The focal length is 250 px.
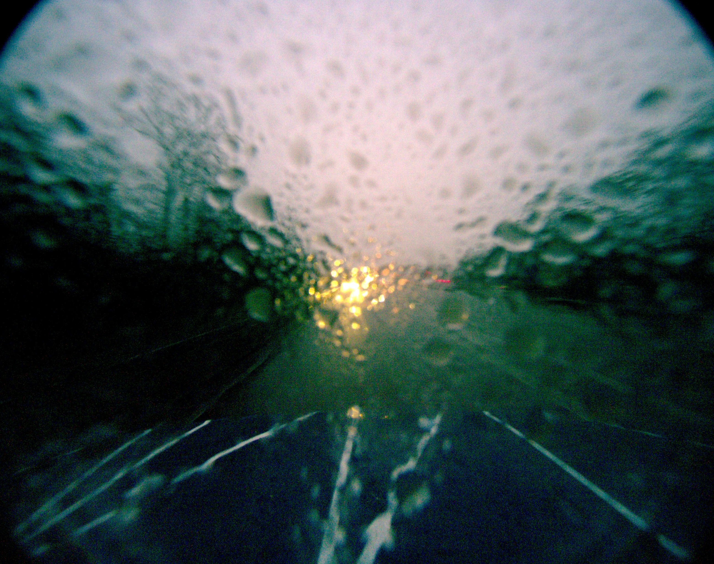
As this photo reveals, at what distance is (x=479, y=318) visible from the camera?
10376 mm

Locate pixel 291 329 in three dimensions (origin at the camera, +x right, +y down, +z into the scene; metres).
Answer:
(-2.45, 1.63, 9.12)

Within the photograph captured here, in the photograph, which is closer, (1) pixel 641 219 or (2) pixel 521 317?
(2) pixel 521 317

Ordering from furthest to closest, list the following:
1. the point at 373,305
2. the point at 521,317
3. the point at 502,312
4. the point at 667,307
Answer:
the point at 373,305 → the point at 502,312 → the point at 521,317 → the point at 667,307

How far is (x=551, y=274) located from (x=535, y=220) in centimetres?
2302

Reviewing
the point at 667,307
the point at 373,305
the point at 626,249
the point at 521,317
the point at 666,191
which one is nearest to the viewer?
the point at 667,307

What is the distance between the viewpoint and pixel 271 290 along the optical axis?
2802 cm

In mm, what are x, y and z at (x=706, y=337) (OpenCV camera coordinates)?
(4896, 744, 3528)

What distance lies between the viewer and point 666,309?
13.4 ft

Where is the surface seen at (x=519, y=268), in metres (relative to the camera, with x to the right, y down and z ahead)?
(23.70, -2.44, 36.76)

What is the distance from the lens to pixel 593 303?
514 inches

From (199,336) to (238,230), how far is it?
21.0 meters

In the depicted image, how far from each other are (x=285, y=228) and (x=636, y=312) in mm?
62260

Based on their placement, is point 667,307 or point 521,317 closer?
point 667,307

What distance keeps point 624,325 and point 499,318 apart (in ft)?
18.4

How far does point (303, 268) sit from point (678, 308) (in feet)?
158

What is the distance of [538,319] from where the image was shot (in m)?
10.3

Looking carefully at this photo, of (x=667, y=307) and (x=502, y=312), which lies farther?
(x=502, y=312)

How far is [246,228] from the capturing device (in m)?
25.0

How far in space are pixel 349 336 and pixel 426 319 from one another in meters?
4.04

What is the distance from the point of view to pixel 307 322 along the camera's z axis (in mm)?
11308

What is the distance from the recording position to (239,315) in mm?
14047

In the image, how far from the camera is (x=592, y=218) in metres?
46.7
